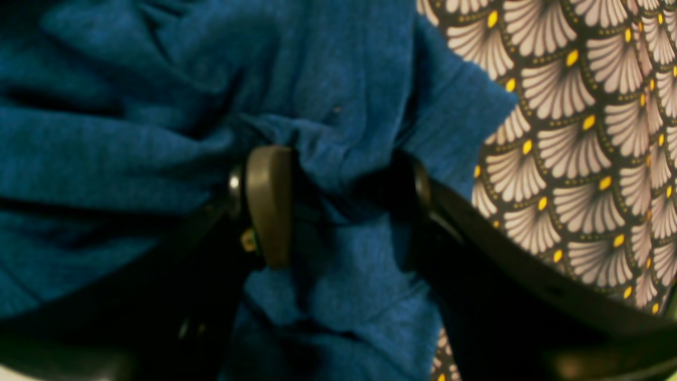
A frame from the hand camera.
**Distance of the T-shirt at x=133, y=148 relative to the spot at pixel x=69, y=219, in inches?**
About 1.2 in

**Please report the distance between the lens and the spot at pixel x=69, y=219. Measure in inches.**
About 3.3 in

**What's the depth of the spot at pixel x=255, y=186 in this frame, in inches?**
About 2.9 in

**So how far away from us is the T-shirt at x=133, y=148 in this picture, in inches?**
About 3.2 in

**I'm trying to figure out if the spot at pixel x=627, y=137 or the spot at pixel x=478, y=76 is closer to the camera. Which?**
The spot at pixel x=478, y=76

